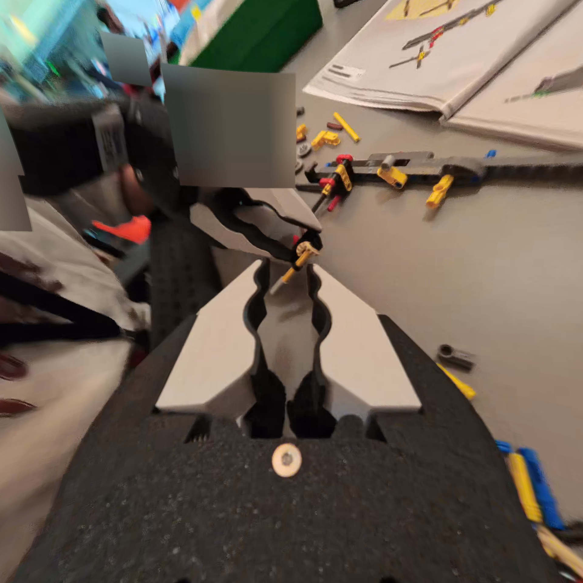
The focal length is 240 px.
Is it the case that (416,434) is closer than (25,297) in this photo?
Yes

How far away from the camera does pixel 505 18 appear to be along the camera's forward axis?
19.0cm

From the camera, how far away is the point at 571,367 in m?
0.105

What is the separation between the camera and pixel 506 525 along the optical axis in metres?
0.044

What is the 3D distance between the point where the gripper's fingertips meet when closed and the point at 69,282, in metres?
0.246

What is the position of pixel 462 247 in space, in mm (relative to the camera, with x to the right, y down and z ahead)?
(105, -27, 151)

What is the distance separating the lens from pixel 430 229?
167mm

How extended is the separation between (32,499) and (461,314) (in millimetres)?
295

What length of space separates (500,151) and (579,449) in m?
0.172

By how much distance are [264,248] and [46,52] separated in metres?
6.389

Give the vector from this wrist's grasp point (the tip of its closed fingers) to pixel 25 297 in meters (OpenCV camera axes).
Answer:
(-0.215, 0.020, 0.047)

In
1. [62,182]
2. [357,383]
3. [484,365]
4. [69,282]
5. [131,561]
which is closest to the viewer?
[131,561]

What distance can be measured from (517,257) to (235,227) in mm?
183

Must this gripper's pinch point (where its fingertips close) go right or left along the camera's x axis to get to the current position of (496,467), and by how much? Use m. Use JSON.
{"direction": "right", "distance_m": 0.044}

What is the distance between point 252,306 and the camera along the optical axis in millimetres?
101

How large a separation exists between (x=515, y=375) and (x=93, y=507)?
15.7 centimetres

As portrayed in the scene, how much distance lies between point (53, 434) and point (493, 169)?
35.2 centimetres

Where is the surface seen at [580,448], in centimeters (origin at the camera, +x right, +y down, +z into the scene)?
(11.2, 6.1, 9.5)

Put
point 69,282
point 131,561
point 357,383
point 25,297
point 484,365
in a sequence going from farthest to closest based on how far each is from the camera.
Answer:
point 69,282
point 25,297
point 484,365
point 357,383
point 131,561

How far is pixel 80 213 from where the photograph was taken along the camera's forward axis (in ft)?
1.170

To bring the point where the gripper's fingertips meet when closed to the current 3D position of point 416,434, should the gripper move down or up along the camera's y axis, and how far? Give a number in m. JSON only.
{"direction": "down", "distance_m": 0.049}

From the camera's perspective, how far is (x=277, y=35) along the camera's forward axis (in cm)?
41.7

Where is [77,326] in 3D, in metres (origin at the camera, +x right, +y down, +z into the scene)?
(-0.196, 0.032, 0.224)

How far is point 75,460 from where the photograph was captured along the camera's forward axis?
0.053 metres

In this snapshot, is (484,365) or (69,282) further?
(69,282)

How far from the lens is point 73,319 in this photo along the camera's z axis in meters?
0.223

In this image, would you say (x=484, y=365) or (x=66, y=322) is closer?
(x=484, y=365)
